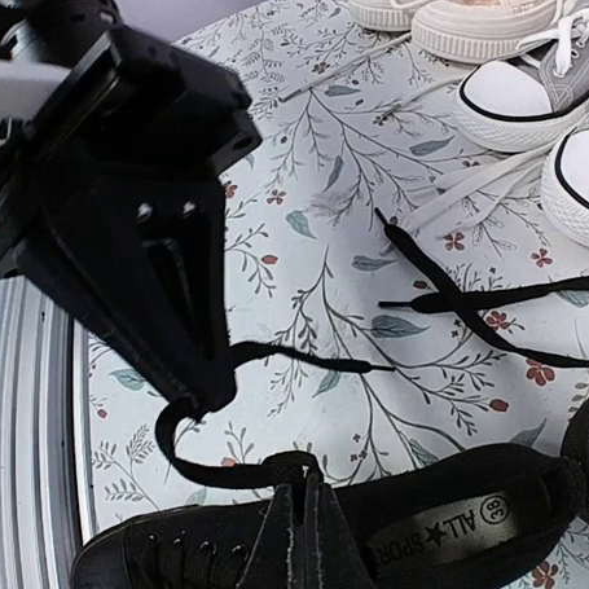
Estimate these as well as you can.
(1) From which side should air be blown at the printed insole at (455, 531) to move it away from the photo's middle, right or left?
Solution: left
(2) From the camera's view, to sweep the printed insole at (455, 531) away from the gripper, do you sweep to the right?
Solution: yes
